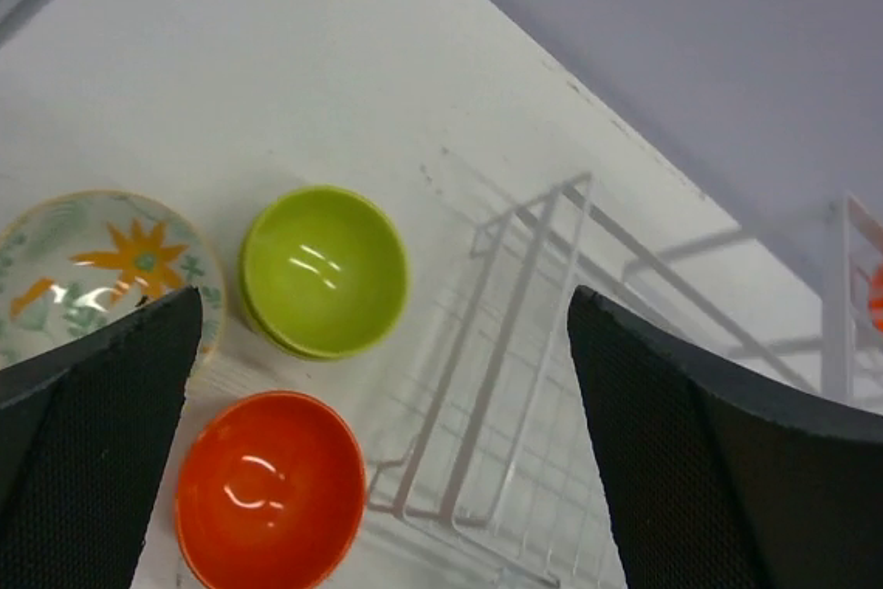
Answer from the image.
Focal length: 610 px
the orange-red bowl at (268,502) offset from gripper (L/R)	8 cm to the left.
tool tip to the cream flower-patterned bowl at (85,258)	27 cm.
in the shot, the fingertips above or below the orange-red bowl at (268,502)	Above.
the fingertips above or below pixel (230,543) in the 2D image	Above.
